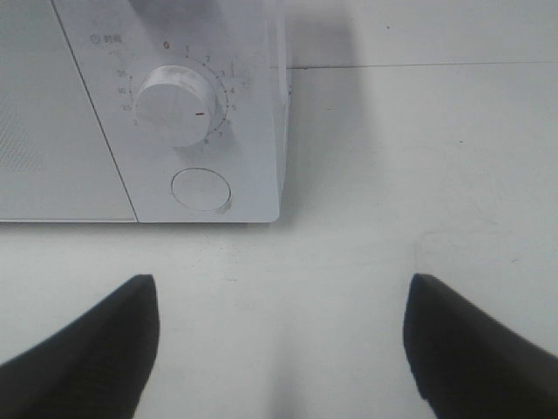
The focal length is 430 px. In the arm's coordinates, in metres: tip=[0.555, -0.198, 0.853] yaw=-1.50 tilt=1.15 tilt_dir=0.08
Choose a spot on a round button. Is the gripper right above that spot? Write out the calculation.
Round button: at (201, 188)
Spot straight below the gripper: below the picture
Gap right in the picture ~ -0.045 m
Gap up in the picture ~ 0.126 m
Picture right, in the arm's axes = (cos(yaw), sin(yaw)) = (cos(-1.50), sin(-1.50)) = (0.071, -0.997)
Picture up, in the arm's axes = (-sin(yaw), cos(yaw)) = (0.997, 0.071)
Move = gap right * picture right + gap up * picture up = -0.045 * (0.071, -0.997) + 0.126 * (0.997, 0.071) = (0.122, 0.054) m
New position = tip + move = (0.555, -0.198) + (0.122, 0.054) = (0.677, -0.144) m
Distance to move = sqrt(0.122**2 + 0.054**2) = 0.133 m
Lined up (within 0.02 m)? 0.133 >= 0.02, so no
